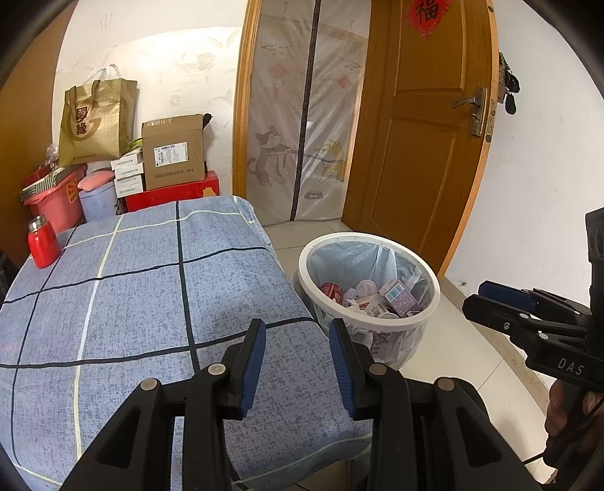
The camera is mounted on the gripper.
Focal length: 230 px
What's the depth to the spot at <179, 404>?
2.5 in
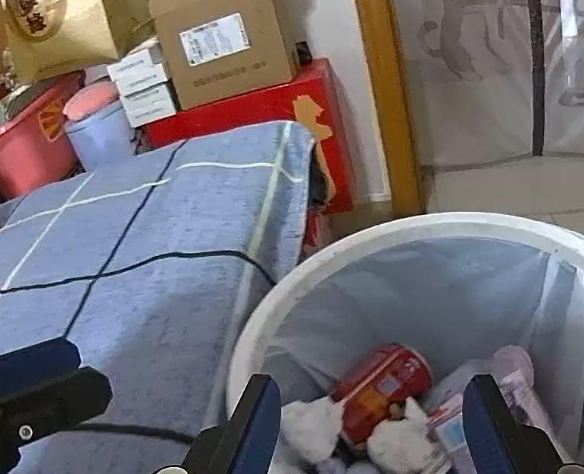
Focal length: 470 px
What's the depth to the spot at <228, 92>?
35.8 in
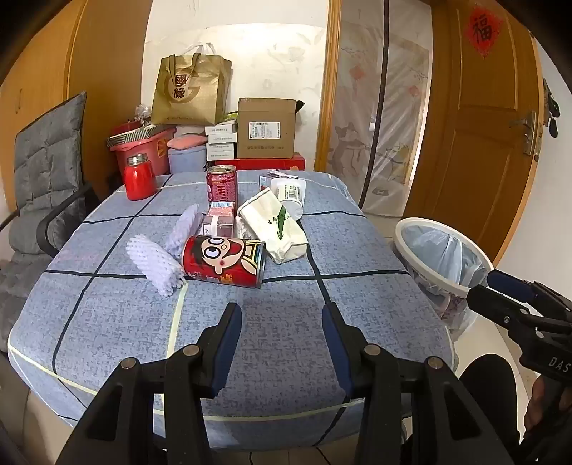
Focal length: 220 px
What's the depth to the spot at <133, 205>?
15.5 in
